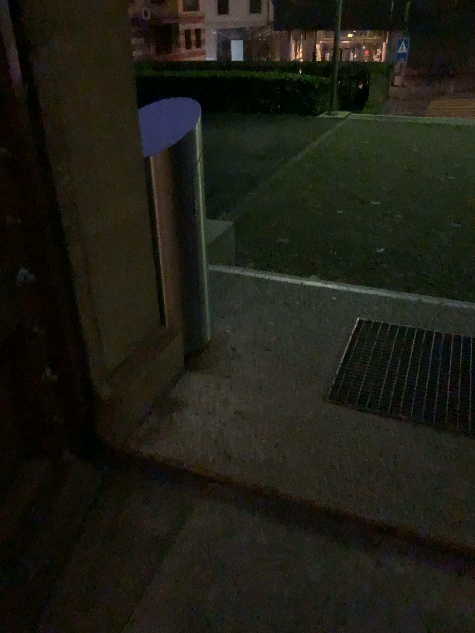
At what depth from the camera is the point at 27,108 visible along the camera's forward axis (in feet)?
4.12

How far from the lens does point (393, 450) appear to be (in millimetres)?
1807

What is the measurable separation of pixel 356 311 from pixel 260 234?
2231 millimetres

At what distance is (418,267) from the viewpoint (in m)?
4.20

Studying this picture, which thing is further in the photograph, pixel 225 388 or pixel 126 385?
pixel 225 388

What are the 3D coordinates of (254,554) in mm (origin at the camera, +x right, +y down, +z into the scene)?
(52, 689, 1487)

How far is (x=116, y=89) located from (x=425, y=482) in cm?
154

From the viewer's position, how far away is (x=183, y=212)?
80.6 inches

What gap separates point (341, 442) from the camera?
184 cm

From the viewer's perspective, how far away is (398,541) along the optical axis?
1.50 m

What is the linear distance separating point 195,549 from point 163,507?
7.4 inches

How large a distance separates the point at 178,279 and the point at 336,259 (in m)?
2.50

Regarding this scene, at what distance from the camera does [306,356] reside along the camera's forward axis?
2.38 metres

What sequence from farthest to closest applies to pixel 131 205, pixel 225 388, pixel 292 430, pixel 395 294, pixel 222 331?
1. pixel 395 294
2. pixel 222 331
3. pixel 225 388
4. pixel 292 430
5. pixel 131 205

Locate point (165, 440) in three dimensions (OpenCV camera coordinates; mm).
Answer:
(-251, 464, 1872)

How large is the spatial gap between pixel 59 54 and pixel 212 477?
1306mm

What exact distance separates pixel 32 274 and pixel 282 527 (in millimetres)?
1005

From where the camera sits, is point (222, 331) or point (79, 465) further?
point (222, 331)

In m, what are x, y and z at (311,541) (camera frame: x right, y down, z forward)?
(0.22, 0.67, 1.52)

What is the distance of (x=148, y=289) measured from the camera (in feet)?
6.56

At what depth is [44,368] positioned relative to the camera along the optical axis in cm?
140

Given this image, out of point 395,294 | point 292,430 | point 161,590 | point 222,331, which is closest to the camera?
point 161,590

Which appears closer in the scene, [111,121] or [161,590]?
[161,590]
